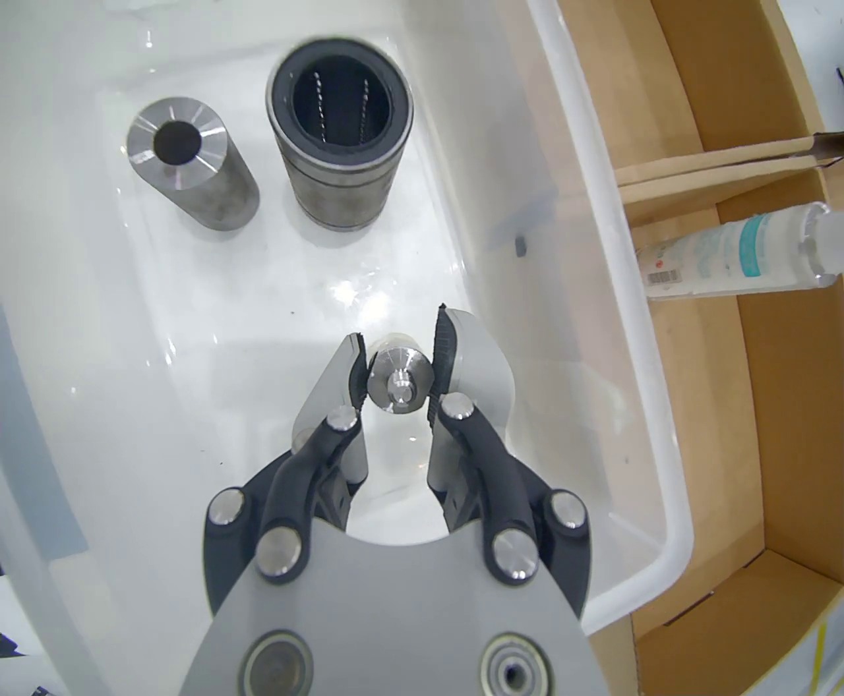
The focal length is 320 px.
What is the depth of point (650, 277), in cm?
19.6
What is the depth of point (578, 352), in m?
0.125
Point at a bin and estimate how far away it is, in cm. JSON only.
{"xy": [633, 368], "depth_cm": 10.1}
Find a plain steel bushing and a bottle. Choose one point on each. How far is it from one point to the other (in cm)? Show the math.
Plain steel bushing: at (192, 173), depth ≈ 11.7 cm
Bottle: at (724, 252), depth ≈ 15.2 cm
Difference in the image plane ≈ 24.9 cm
Depth difference = 15.2 - 11.7 = 3.5 cm
Total distance = √(difference in the image plane² + depth difference²) = √(24.9² + 3.5²) = 25.1 cm
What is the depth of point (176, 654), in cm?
15.9
